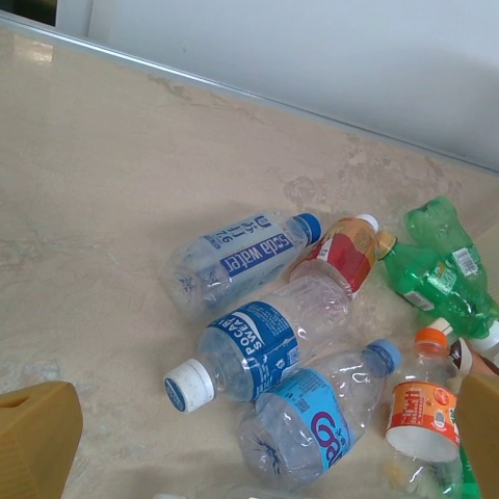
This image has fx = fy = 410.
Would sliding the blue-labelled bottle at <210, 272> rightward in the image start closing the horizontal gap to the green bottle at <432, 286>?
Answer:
yes
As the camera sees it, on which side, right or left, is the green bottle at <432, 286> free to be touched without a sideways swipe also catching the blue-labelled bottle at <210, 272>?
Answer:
right
